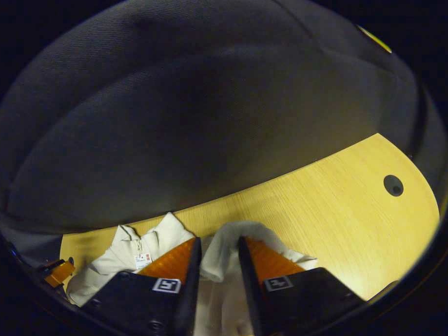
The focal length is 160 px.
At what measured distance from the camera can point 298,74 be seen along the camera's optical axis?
99 millimetres

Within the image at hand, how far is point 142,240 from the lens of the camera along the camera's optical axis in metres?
0.222

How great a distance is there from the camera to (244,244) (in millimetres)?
123

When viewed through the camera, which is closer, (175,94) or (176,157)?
(175,94)

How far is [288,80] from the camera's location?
0.104 meters

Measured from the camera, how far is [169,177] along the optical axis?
0.163 meters

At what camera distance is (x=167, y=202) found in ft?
0.707

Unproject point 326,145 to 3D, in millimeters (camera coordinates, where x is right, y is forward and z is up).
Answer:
(173, 219, 43)

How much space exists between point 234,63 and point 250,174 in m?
0.163

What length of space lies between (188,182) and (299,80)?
0.571 ft

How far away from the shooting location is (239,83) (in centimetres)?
9.8

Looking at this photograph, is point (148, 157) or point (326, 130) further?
point (326, 130)

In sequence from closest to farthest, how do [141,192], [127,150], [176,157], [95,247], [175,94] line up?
[175,94] < [127,150] < [176,157] < [141,192] < [95,247]

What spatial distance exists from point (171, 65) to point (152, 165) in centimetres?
10.4

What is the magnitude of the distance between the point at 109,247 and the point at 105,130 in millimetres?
309

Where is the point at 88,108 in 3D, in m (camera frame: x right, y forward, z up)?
(-0.091, 0.068, 0.048)

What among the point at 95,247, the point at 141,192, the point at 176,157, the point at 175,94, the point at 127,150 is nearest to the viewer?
the point at 175,94

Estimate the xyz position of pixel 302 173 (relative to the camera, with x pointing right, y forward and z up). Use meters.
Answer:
(0.143, 0.259, -0.010)

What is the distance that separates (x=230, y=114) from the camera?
0.394 ft

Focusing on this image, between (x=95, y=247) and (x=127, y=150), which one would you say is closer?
(x=127, y=150)

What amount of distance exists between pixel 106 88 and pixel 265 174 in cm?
22.8

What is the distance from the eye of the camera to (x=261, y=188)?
0.856 feet

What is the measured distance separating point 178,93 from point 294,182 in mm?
238
